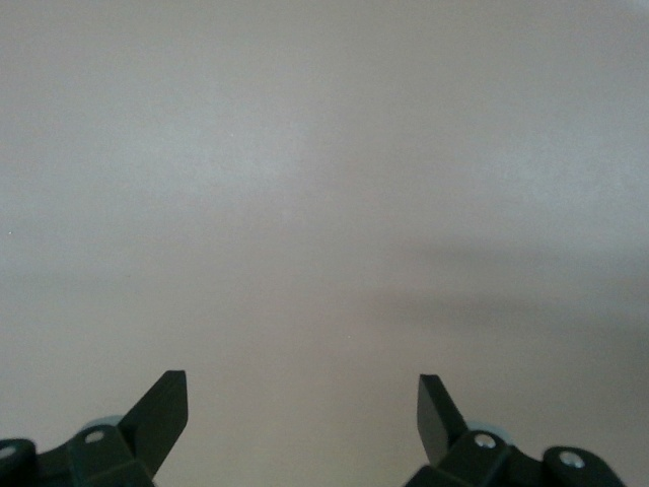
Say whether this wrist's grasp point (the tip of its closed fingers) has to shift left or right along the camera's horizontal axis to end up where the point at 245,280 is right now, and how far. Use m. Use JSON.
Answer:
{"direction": "left", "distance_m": 0.114}

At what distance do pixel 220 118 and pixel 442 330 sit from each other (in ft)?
1.50

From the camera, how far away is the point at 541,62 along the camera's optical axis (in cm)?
54.5

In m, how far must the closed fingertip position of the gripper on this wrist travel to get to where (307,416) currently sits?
0.50

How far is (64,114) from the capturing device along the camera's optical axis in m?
0.58

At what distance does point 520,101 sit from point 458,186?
0.474 ft

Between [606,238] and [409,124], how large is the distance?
333mm

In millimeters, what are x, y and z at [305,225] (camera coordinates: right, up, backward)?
(-33, 33, -586)

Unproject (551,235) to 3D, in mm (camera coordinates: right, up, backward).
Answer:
(326, 18, -570)

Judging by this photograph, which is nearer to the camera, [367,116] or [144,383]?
[367,116]

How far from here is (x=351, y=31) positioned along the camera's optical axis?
0.55 m

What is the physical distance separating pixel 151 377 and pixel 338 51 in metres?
0.57

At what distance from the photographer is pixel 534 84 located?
54.8 cm

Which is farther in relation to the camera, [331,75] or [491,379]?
[491,379]

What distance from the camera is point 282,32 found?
21.93 inches

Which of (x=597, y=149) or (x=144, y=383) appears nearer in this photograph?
(x=597, y=149)

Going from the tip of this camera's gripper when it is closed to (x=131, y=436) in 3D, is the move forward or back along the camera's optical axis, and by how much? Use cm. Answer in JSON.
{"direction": "back", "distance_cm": 5.1}

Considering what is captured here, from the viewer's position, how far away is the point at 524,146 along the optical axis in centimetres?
55.8

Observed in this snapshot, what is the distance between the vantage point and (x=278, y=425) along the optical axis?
0.62 metres

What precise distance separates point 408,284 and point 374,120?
24.5 cm

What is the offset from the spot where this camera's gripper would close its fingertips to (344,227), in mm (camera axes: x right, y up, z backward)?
(35, 92, -419)

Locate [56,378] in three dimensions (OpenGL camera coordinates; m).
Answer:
(-0.441, -0.213, -0.632)

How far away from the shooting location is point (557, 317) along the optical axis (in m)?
0.58

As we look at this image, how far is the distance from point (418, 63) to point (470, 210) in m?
0.22

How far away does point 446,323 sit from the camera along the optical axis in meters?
0.59
